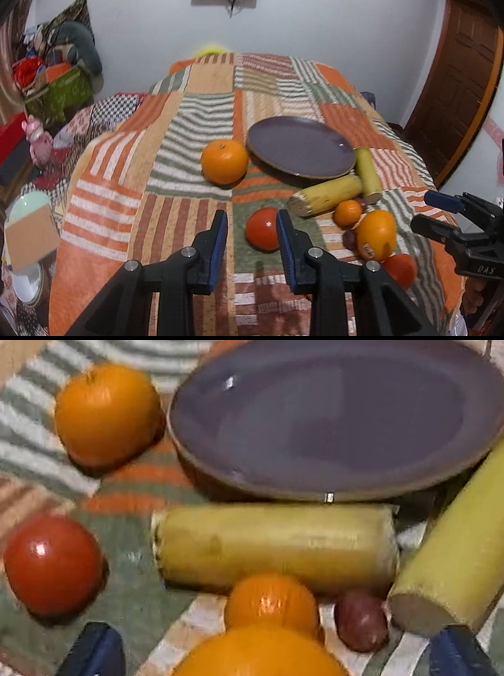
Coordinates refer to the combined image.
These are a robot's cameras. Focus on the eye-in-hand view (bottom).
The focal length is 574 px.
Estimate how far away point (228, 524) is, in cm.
24.2
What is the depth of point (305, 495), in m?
0.250
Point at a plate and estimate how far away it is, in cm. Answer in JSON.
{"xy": [338, 411], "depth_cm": 33.4}
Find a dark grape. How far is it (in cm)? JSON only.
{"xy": [362, 620], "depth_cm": 21.7}
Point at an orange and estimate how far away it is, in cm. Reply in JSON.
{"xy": [108, 413], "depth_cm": 32.1}
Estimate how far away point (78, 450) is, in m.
0.330
